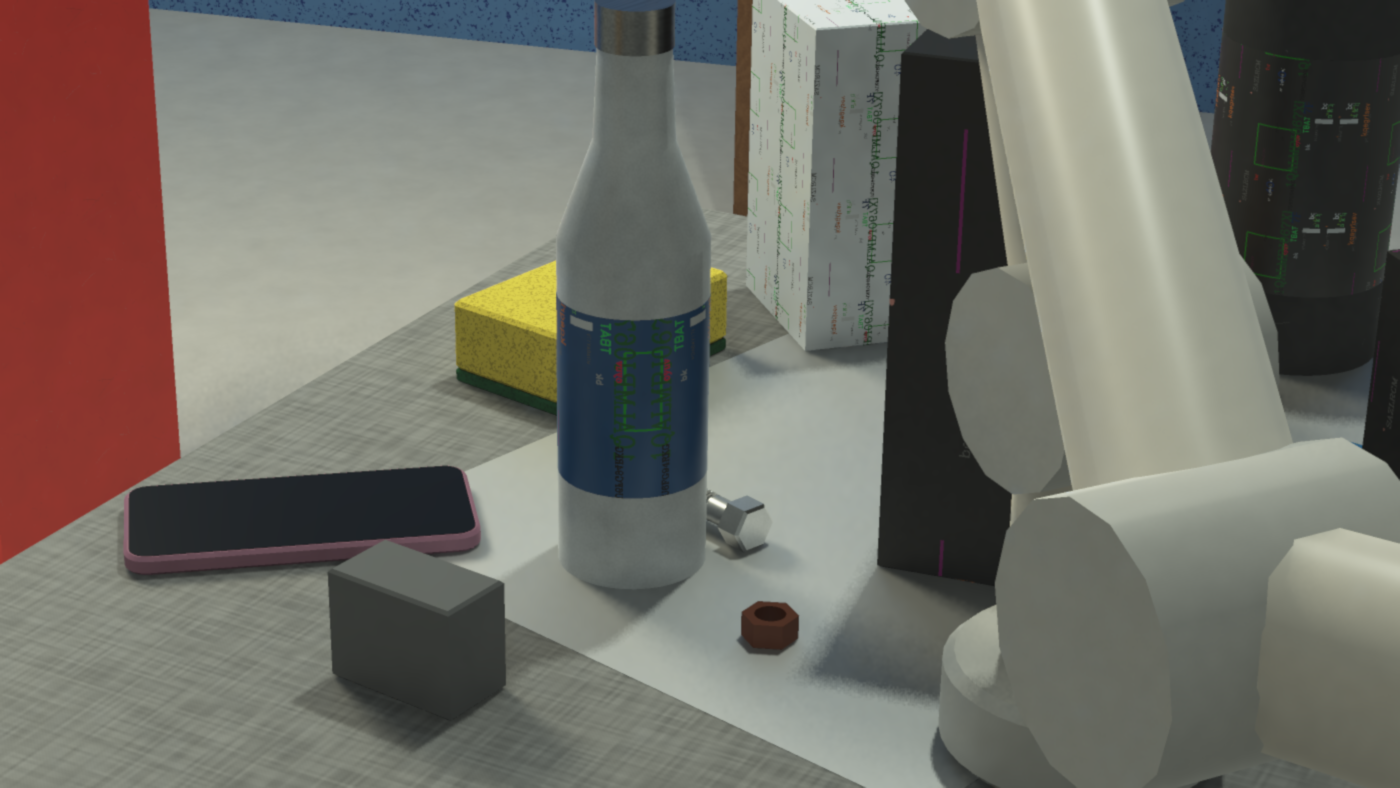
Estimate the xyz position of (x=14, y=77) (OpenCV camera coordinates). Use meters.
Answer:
(-0.581, -0.268, 2.226)

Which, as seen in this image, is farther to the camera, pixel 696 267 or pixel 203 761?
pixel 696 267

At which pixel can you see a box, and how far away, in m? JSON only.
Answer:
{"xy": [825, 164], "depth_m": 1.231}

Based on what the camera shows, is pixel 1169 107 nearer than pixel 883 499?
Yes

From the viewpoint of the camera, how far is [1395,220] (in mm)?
3327

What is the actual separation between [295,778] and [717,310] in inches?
16.25

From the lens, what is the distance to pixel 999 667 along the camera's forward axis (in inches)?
36.13

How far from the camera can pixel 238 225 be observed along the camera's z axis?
10.648 ft

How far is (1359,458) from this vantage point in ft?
2.14

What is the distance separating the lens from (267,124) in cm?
361.7

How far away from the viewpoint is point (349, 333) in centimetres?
293.1

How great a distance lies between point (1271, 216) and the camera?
1.22 meters

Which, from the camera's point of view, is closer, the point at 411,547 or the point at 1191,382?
the point at 1191,382

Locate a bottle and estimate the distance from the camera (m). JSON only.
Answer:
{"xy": [633, 324], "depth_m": 0.996}

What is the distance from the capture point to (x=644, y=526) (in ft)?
3.38

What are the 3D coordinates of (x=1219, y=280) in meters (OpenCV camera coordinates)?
(0.140, -0.031, 0.707)

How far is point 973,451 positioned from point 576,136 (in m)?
2.74

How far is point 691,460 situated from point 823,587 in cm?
7.4

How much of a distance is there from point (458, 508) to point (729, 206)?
227.3 cm
